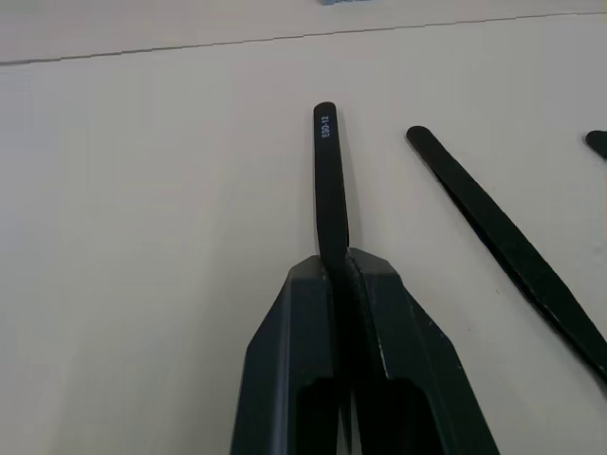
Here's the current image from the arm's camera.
Estimate the camera's range to the spot at (496, 263). Give it in centimetres. A rough figure will do. 10
For this image, determine the depth of the spot at (202, 301). Give it in centimetres. A rough figure will do. 9
How far does the camera sit from the spot at (353, 207) in centimetres? A rough figure will do. 11
From the camera, how far is the spot at (425, 242) in centimetres? A rough figure will do. 10
